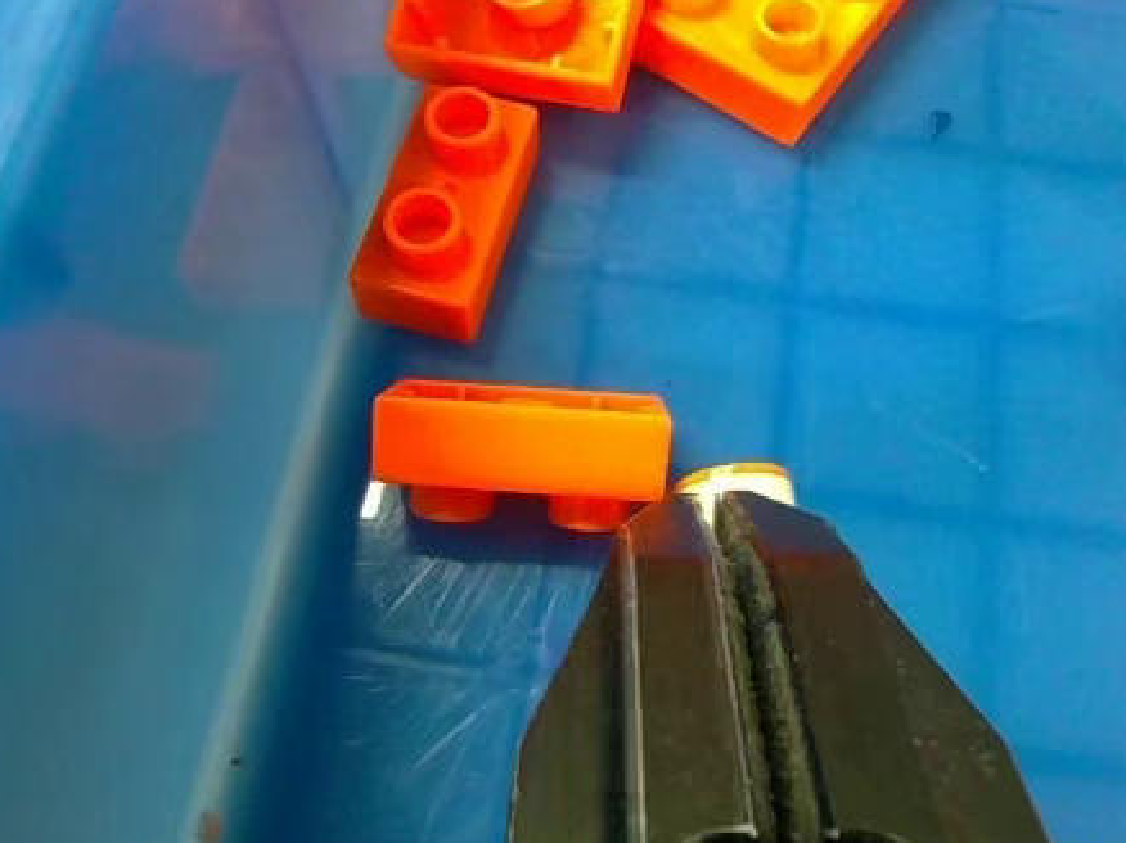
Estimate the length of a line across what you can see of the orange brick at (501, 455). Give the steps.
Real size: about 3.5 cm
Opposite edges: (370, 447), (668, 467)
Size in pixels = sqrt((668 - 370)^2 + (467 - 447)^2) = 299 px
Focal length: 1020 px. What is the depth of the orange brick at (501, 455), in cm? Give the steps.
Depth = focal length * real size / size in pixels = 1020 * 3.5 / 299 = 11.9 cm
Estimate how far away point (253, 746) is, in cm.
11.8
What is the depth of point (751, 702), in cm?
6.8
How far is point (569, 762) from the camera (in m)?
0.06
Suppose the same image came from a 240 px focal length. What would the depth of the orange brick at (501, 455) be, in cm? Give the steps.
Depth = focal length * real size / size in pixels = 240 * 3.5 / 299 = 2.8 cm
